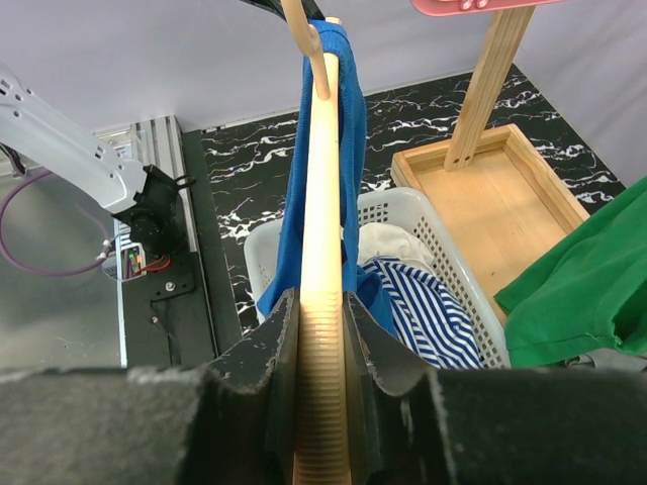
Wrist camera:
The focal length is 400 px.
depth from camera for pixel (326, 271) 12.9 cm
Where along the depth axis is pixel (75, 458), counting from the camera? 3.0 cm
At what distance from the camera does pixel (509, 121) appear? 78.3 cm
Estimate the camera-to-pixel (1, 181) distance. 72.9 cm
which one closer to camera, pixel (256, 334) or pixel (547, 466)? Pixel (547, 466)
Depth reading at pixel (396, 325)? 44.3 cm
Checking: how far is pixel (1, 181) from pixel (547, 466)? 94.8 cm
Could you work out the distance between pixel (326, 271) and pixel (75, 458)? 10.1 cm
